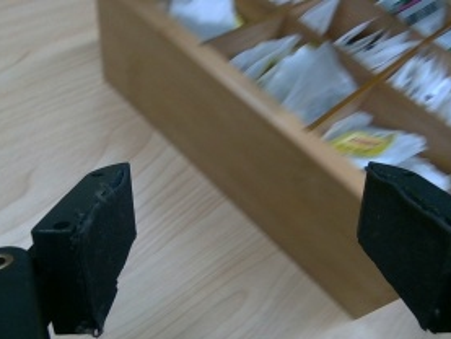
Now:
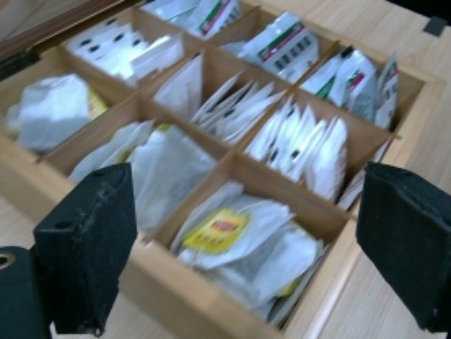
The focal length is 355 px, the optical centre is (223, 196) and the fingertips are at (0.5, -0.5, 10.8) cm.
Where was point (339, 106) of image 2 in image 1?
out of view
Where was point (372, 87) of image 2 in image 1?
out of view
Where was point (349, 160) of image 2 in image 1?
out of view
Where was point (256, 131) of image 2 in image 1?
[397, 67]
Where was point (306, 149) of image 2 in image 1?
[440, 93]
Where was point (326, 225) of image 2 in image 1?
out of view
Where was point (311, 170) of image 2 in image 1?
[446, 111]
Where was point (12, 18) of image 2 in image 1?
out of view
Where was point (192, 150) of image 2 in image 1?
[336, 72]
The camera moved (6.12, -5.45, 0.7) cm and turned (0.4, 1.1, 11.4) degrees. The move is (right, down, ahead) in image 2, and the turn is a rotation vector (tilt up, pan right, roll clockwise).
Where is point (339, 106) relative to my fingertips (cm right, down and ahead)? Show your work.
In image 1: out of view, so can't triangulate
Estimated depth ~ 21.5 cm
Right of the camera = (x - centre x) * depth / focal length = (339 - 223) * 21.5 / 355 = 7.0 cm
Down from the camera = (y - centre y) * depth / focal length = (106 - 196) * 21.5 / 355 = -5.5 cm
Offset = (right, down, depth) - fingertips = (7.0, -5.5, 21.5) - (0.5, -0.5, 10.8) = (6.5, -5.0, 10.7) cm
If I closed now, would that point be between the fingertips? no
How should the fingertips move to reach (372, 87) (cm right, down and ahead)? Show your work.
In image 1: out of view, so can't triangulate
Estimated depth ~ 25.0 cm
Right of the camera = (x - centre x) * depth / focal length = (372 - 223) * 25.0 / 355 = 10.5 cm
Down from the camera = (y - centre y) * depth / focal length = (87 - 196) * 25.0 / 355 = -7.7 cm
Offset = (right, down, depth) - fingertips = (10.5, -7.7, 25.0) - (0.5, -0.5, 10.8) = (10.0, -7.2, 14.2) cm
If I closed now, would that point be between the fingertips? no
